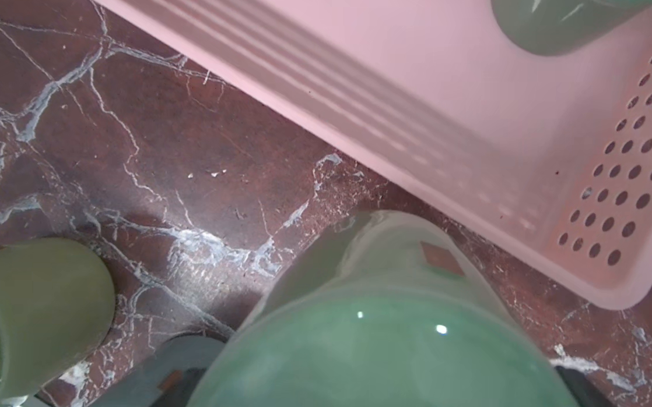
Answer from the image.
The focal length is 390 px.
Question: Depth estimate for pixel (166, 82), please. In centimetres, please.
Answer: 26.7

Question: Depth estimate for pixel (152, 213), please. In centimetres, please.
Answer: 27.4

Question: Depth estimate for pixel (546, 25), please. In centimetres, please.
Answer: 20.0

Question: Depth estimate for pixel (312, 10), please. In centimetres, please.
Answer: 25.2

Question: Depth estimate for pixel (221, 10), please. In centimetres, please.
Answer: 25.8

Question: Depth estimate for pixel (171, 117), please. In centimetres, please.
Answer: 26.8

